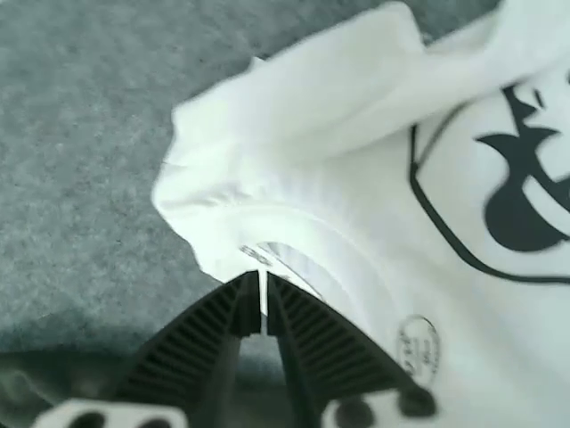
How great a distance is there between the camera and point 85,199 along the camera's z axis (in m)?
0.231

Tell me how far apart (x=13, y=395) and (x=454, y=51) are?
0.899 ft

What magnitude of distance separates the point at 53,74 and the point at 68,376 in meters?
0.168

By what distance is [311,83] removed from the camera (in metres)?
0.196

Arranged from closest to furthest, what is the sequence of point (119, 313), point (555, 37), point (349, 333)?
point (349, 333) < point (555, 37) < point (119, 313)

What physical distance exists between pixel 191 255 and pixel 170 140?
0.210ft

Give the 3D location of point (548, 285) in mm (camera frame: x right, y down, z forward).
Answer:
(122, 32, 185)

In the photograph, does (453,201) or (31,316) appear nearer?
(453,201)

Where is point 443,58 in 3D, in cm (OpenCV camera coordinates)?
(7.5, -7.3, 18.7)

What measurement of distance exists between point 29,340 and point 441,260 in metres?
0.238

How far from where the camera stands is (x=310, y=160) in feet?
0.664

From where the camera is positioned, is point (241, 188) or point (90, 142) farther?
point (90, 142)

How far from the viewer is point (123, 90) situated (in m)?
0.226

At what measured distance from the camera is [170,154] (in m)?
0.221

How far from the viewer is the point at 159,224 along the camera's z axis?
222 mm

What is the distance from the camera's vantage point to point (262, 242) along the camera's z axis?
0.198m

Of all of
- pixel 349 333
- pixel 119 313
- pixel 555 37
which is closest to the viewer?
pixel 349 333

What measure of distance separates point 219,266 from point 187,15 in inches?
5.37

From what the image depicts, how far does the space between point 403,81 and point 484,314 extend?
0.381 ft

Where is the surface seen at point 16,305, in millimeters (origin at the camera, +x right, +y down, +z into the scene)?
(-160, 54, 241)

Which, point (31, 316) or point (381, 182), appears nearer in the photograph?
point (381, 182)

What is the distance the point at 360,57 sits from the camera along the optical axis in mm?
193

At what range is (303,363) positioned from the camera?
0.307 ft
